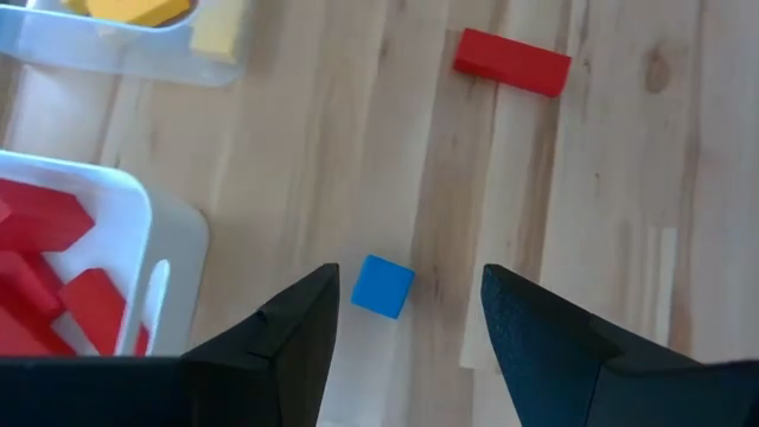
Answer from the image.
[request] Is the list [the red bar block @ (x=93, y=300), the small blue cube @ (x=381, y=291)] already sorted by image x from smallest to largest, with x growing rightward?
[reply] yes
[request] If every pixel's x is replaced by the image width minus x, which side of the red bar block @ (x=93, y=300) does the small blue cube @ (x=381, y=291) land on, left or right?
[reply] left
